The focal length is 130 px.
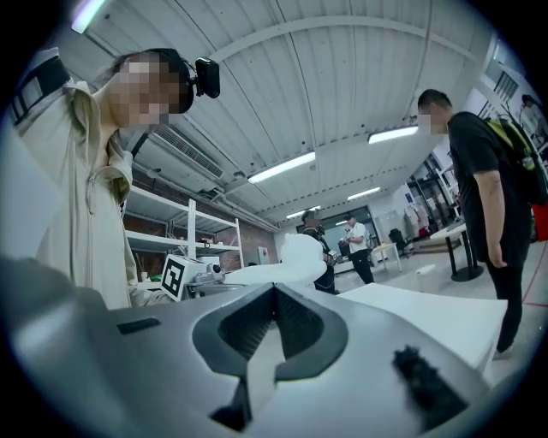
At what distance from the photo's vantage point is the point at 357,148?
230.6 cm

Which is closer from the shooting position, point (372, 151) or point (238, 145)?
point (238, 145)

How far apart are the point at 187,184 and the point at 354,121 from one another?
3.082 m

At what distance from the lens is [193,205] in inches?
59.00

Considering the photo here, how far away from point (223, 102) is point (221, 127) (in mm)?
385

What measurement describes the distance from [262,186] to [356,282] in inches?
144.80

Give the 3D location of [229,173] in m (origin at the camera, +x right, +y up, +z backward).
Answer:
(-0.911, 0.890, -2.419)

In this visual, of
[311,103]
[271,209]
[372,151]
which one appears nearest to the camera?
[311,103]

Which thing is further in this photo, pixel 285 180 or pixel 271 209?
pixel 271 209

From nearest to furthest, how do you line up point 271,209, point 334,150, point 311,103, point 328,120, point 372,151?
point 311,103 < point 328,120 < point 334,150 < point 372,151 < point 271,209

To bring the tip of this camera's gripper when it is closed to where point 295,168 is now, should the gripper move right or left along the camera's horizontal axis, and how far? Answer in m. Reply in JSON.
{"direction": "right", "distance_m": 0.441}

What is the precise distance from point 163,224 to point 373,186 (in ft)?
18.845

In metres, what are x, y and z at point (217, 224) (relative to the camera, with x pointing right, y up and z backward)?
(-0.977, -0.111, -2.045)

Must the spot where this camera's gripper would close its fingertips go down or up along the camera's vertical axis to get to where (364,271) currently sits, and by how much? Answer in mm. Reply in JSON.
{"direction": "down", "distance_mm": 994}

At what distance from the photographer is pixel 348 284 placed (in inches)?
125.79

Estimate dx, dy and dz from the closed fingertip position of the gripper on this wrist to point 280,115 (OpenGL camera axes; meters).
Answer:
(0.072, 1.510, -1.442)

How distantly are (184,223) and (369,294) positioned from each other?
233.3cm

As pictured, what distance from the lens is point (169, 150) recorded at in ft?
4.432

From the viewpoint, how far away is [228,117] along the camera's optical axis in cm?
143.1

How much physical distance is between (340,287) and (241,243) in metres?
3.021

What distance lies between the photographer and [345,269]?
4699 mm

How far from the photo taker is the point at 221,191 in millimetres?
2546

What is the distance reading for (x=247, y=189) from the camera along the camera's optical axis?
3.056m

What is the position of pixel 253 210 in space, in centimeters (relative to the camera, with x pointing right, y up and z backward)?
(-74.7, 26.0, -420.3)

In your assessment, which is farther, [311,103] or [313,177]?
[313,177]

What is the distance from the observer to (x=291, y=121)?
66.14 inches

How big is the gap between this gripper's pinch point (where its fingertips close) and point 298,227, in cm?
467.7
